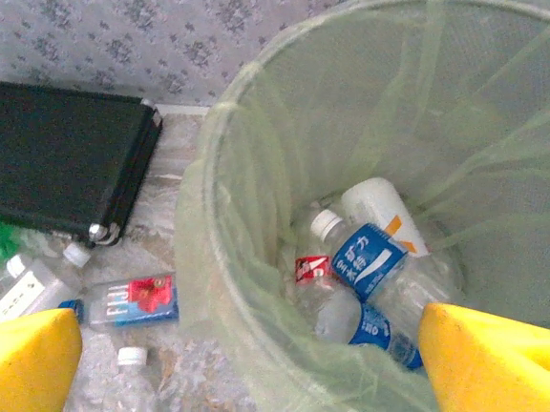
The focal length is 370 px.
Query: Looking at this frame, should the TCP go left to align with the small red-labelled bottle near [311, 269]? (yes/no)
Result: No.
Query: 29 cm forward along the gripper axis — would that still leave it short of the thin bag liner near [226, 154]? (yes/no)
Result: No.
Query: Suppose you drive the end effector forward by 50 cm. Would you still come up short of the small red-labelled bottle near [311, 269]? (yes/no)
Result: No.
Query: For alignment with the thin bag liner near [226, 154], what lateral step should the arm take in centimeters? Use signs: + is left.
Result: 1.2
